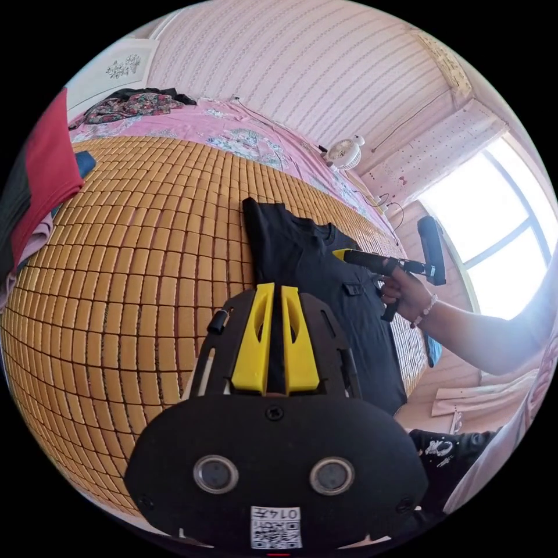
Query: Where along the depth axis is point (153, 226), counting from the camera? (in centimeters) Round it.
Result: 19 centimeters
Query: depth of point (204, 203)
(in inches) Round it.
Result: 10 inches
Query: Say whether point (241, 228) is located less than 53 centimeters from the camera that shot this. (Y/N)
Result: Y
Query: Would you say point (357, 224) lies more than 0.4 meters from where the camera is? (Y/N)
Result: Y
